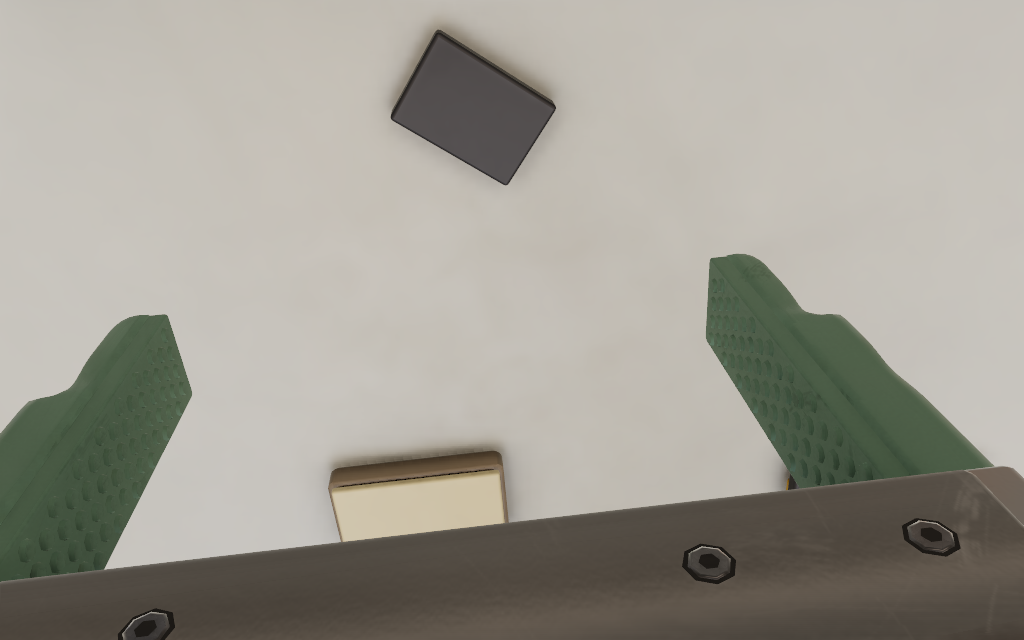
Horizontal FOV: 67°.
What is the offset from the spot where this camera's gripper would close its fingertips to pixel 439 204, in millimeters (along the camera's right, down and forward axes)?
(-15, -47, 139)

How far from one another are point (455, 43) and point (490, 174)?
0.05 meters

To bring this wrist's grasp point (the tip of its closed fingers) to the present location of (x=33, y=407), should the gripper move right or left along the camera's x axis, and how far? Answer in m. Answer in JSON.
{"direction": "left", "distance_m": 0.065}

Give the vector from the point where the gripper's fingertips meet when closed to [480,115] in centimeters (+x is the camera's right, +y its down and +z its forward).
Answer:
(0.2, -7.5, 11.4)

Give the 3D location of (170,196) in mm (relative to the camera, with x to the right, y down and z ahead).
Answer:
(-129, -47, 292)

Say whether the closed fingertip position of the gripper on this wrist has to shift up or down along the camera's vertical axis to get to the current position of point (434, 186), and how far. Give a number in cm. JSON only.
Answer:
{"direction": "up", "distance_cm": 5.3}

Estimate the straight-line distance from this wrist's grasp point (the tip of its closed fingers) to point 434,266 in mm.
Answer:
154

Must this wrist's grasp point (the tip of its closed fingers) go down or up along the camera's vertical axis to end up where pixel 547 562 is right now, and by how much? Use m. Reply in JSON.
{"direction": "down", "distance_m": 0.021}

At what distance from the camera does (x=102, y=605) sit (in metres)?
0.07

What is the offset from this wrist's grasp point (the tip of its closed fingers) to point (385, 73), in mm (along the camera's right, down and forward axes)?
(-32, -90, 114)

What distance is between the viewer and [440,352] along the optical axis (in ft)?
1.10

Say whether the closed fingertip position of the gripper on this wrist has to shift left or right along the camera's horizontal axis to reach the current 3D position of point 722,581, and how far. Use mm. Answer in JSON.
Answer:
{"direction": "right", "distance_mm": 32}

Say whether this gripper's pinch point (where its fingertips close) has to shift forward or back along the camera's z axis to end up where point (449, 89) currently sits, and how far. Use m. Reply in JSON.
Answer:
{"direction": "forward", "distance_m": 0.109}

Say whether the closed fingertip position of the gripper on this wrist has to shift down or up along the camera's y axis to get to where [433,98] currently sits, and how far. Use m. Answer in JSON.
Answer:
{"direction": "up", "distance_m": 0.080}

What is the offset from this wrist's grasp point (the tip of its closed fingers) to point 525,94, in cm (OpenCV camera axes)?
(1.8, -8.2, 11.2)

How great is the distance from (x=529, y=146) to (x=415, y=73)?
4.8 centimetres

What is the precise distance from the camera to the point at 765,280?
5.82 inches

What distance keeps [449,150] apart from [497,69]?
3.3 cm

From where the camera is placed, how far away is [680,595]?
0.221ft

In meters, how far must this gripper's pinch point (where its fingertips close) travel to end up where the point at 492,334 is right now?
0.17
